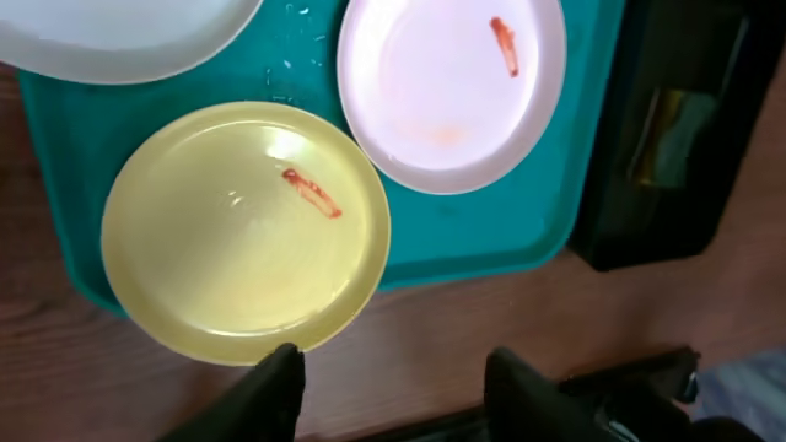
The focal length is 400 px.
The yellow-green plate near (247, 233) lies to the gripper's left.
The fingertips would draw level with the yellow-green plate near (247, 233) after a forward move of eighteen centimetres.
